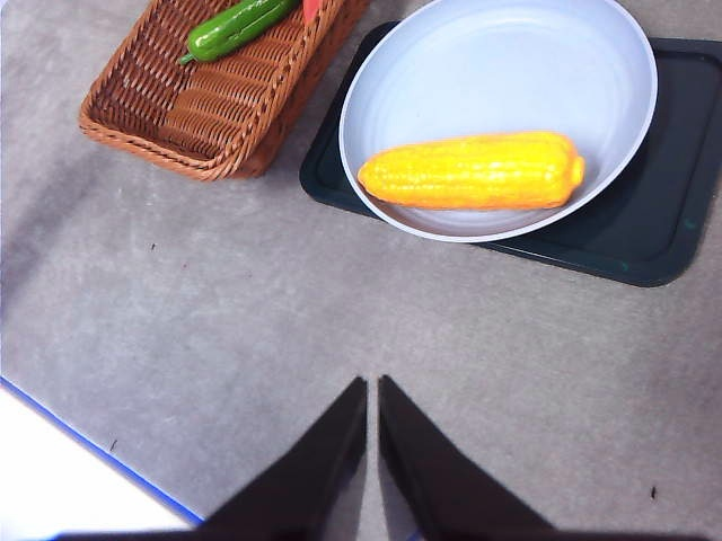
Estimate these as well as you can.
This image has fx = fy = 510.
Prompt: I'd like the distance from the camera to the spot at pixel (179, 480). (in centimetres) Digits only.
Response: 34.2

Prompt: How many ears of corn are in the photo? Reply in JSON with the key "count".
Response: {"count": 1}

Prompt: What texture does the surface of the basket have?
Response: The basket has a woven, wicker-like texture.

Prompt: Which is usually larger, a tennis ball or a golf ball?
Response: A tennis ball.

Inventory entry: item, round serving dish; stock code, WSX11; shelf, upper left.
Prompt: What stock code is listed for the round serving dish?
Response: The stock code listed for the round serving dish is WSX11.

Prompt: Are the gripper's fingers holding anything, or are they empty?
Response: They are empty.

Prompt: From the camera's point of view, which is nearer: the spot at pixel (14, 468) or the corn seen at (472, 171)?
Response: corn seen at (472, 171)

